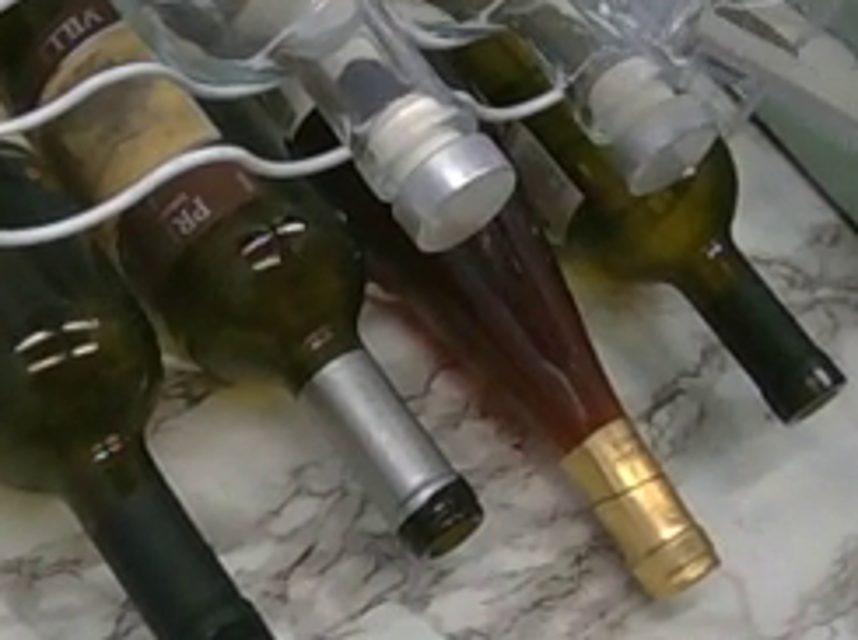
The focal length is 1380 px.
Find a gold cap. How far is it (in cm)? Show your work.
Location: (642, 512)
Edges: (593, 440), (690, 586)
Span in pixels = √((690 − 593)² + (586 − 440)²) = 175 px
Actual span ≈ 6.2 cm
Depth = focal length × actual span / span in pixels = 1380 × 6.2 / 175 = 48.9 cm
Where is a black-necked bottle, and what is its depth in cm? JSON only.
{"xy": [43, 396], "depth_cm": 39.2}
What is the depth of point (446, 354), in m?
0.54
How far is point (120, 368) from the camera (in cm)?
40.5
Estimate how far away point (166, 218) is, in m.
0.45
